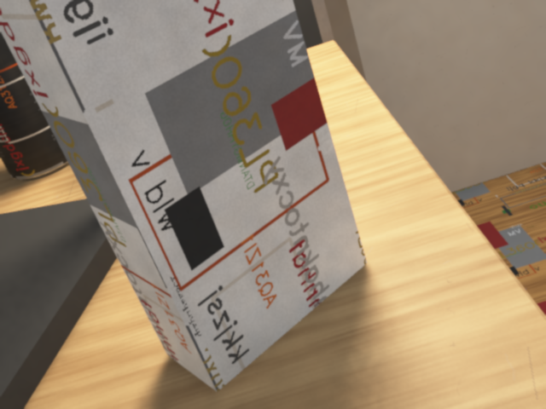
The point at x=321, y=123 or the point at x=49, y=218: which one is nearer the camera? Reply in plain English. The point at x=321, y=123.
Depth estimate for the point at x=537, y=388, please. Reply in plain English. It's roughly 23.1 cm from the lens.
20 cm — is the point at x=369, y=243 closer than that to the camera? No
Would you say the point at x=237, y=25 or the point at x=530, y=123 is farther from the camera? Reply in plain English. My answer is the point at x=530, y=123.
